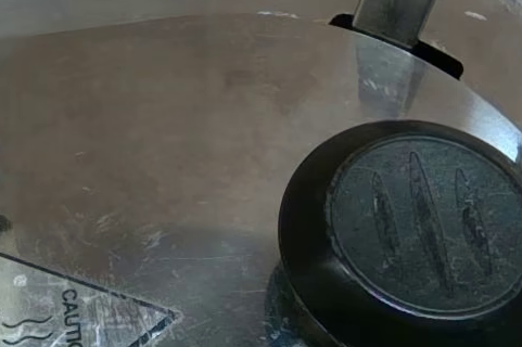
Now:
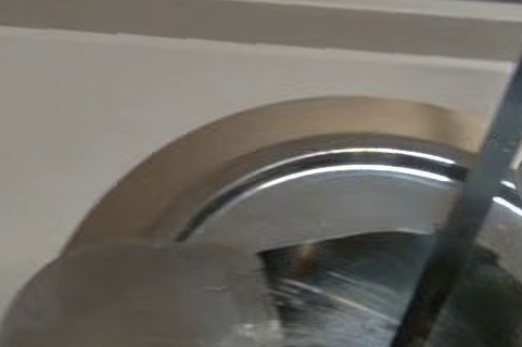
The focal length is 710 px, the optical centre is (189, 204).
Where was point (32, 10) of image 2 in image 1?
out of view
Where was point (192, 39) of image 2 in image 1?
out of view
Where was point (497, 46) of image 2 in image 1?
out of view
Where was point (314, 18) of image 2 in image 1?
out of view
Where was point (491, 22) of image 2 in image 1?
out of view
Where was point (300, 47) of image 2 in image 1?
out of view
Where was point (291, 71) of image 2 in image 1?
out of view
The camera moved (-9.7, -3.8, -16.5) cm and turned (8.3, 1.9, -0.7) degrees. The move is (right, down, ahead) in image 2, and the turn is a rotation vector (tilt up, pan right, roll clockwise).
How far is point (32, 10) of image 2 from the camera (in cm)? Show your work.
Match in image 1: out of view, so can't triangulate
Depth ≈ 40.2 cm
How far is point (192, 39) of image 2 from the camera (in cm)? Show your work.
Match in image 1: out of view, so can't triangulate
Depth ≈ 40.7 cm
